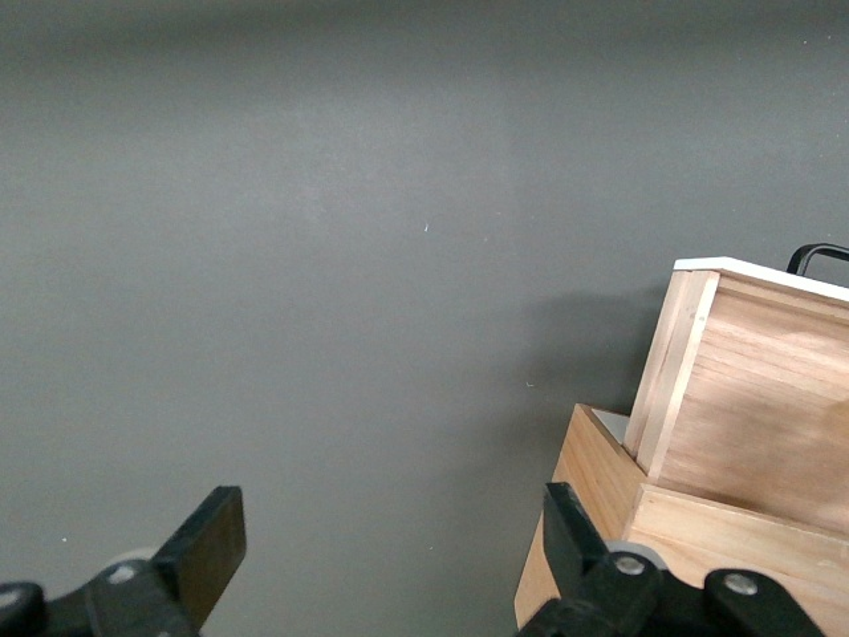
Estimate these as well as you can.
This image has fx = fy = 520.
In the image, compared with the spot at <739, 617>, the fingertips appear higher.
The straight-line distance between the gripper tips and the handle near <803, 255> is 39.4 cm.
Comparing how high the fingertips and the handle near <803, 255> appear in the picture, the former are lower.
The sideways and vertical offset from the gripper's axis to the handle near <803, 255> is 29.9 cm to the right and 9.5 cm up.
